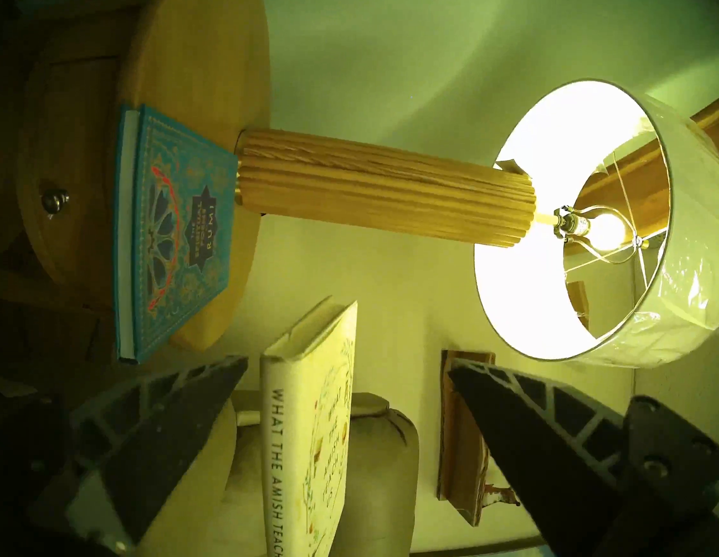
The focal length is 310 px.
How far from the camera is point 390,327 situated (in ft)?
4.191

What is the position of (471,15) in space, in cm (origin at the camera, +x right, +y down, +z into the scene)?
(19.9, -46.2, 47.8)

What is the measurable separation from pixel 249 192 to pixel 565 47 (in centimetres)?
64.1

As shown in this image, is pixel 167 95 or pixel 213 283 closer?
pixel 167 95

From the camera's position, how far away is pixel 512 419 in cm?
7.5

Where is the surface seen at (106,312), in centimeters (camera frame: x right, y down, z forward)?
(-25.8, 3.5, 28.3)

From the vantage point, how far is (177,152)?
0.659 feet

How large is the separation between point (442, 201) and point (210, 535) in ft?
2.289

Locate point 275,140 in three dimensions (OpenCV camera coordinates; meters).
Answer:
(-0.110, -0.183, 0.398)

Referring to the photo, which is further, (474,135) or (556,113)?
(474,135)

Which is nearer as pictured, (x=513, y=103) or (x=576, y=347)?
(x=576, y=347)

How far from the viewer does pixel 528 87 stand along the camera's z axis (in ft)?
2.060

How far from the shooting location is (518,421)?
0.072 meters

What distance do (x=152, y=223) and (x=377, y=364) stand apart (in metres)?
1.141

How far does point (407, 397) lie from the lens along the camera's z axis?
123.7 cm

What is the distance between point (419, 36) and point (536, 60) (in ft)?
0.790

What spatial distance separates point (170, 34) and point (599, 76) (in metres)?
0.776

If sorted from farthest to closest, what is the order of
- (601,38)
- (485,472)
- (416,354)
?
(416,354) → (485,472) → (601,38)

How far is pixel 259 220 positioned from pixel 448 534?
4.582 feet

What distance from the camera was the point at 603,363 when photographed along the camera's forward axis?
417 millimetres

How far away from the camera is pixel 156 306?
19.9 centimetres

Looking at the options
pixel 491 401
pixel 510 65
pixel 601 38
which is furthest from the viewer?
pixel 510 65

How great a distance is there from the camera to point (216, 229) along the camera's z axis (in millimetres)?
309
